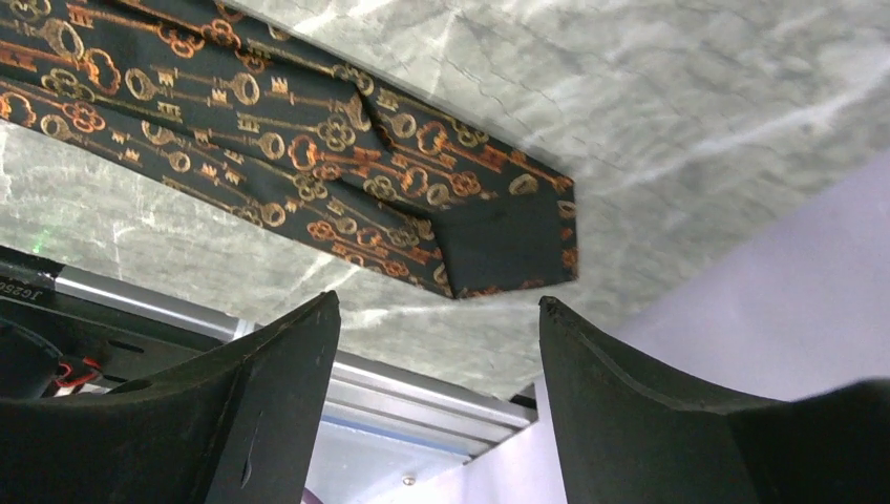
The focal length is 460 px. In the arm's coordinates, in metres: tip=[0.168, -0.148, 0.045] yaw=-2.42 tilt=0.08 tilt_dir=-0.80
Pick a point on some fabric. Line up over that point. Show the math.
Fabric: at (165, 83)
Where the gripper would land: (439, 226)
Offset right in the picture ≈ -0.078 m
Offset up in the picture ≈ 0.060 m
Picture right, in the arm's axes = (cos(yaw), sin(yaw)) = (cos(-2.42), sin(-2.42)) = (-0.751, -0.661)
Picture up, in the arm's axes = (-sin(yaw), cos(yaw)) = (0.661, -0.751)
Move = offset right × picture right + offset up × picture up = -0.078 × (-0.751, -0.661) + 0.060 × (0.661, -0.751) = (0.098, 0.006) m
Target = tip + move = (0.168, -0.148) + (0.098, 0.006) = (0.266, -0.142) m
Length of the move = √(0.098² + 0.006²) = 0.098 m
Already lined up (within 0.02 m)? 0.098 ≥ 0.02, so no
